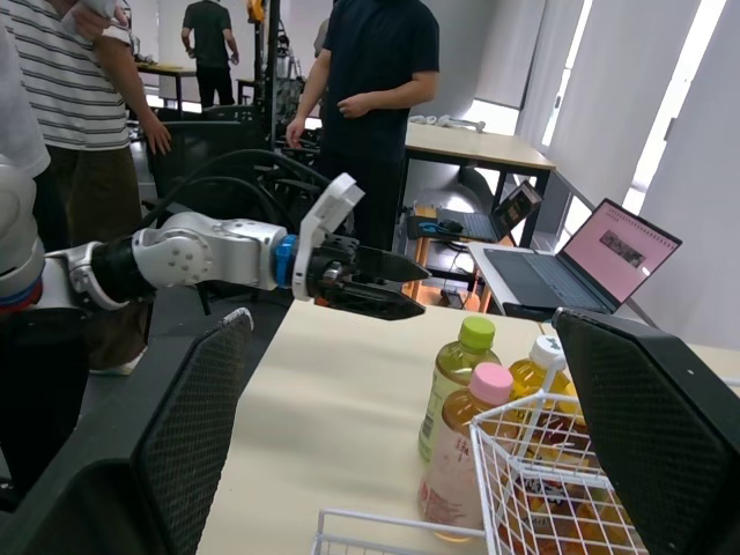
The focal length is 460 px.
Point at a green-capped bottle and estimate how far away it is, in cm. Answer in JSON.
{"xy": [456, 363], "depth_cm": 39.4}
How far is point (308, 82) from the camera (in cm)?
147.7
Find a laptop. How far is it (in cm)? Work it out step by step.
Pixel: (618, 249)
Endpoints: (516, 295), (666, 232)
Apparent size = √((666 − 516)² + (295 − 232)²) = 163 px
Physical size ≈ 38.4 cm
Distance from the camera = focal length × physical size / apparent size = 460 × 38.4 / 163 = 108.4 cm
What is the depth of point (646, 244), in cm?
107.6
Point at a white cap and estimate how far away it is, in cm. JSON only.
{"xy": [548, 355], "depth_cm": 37.5}
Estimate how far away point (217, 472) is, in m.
0.082
